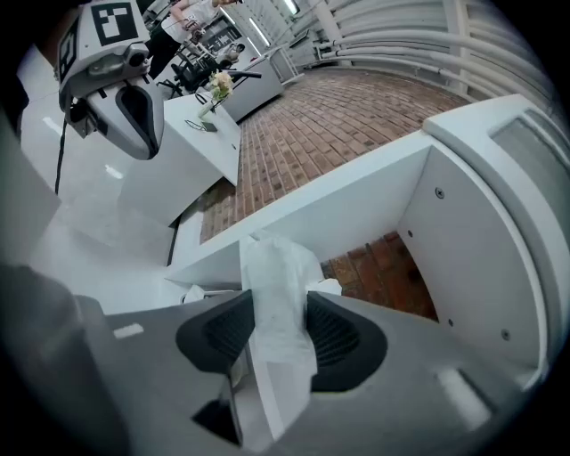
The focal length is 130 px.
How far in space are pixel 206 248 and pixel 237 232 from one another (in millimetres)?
64

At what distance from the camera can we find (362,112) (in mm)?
591

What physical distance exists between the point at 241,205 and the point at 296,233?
60.7 cm

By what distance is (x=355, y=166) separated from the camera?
11.8cm

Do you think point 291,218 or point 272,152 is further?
point 272,152

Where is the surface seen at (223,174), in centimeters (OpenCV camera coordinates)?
(-34.1, -29.2, 70.0)

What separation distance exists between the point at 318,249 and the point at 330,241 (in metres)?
0.029

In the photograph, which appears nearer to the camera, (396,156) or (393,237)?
(396,156)

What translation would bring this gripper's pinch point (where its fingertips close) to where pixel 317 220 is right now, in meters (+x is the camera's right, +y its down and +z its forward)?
(0.046, -0.059, 0.049)

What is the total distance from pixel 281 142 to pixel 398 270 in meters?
0.901

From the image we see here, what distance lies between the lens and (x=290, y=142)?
763mm

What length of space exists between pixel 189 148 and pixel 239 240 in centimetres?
69.2

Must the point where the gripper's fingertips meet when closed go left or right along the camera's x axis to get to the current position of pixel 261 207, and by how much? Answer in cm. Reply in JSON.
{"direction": "left", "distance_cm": 10.0}

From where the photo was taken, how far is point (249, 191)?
2.403 ft

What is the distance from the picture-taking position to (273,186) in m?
0.648

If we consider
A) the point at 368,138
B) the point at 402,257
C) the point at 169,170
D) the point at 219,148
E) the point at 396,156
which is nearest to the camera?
the point at 396,156

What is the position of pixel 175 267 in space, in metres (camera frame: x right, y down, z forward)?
(-0.198, 0.077, 0.202)

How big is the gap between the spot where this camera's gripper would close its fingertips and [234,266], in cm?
13.6

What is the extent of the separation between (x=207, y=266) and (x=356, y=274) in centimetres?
35.8

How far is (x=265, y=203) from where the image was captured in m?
0.624

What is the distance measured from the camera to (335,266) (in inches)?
14.58

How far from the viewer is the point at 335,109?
723 mm

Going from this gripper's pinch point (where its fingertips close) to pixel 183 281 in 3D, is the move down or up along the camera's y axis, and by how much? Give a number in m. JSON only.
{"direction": "down", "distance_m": 0.071}

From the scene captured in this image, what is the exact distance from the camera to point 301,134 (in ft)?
2.440

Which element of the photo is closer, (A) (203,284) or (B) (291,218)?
(B) (291,218)

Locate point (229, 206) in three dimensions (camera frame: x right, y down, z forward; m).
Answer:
(-0.329, -0.116, 0.771)

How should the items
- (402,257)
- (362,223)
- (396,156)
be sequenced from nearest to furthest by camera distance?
(396,156) < (362,223) < (402,257)
